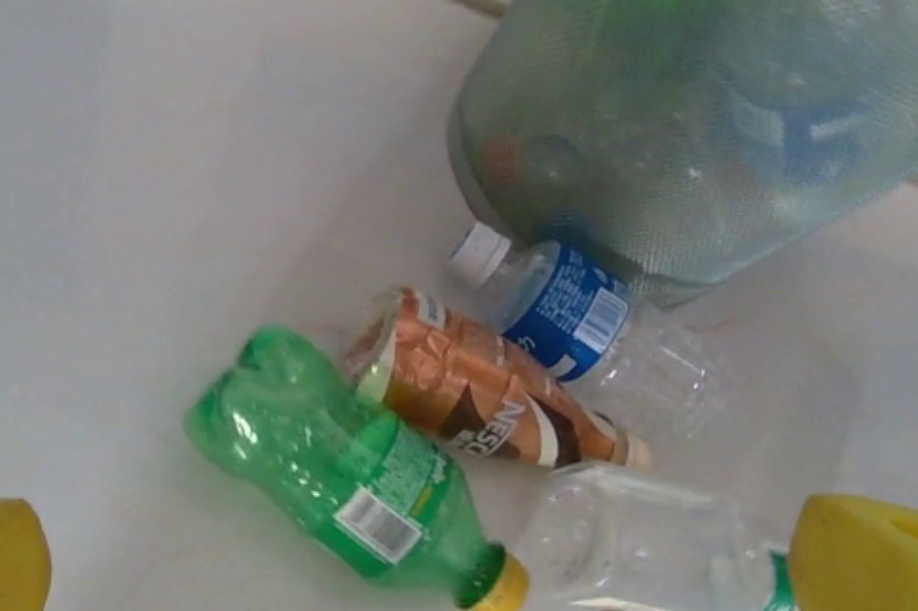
Question: Where's the bottle at (348, 469) relative to the claw, left or right?
Answer: left

Question: fingertips to the bottle at (348, 469), forward component along the approach axis only, in inches?
Answer: ~6.0 inches

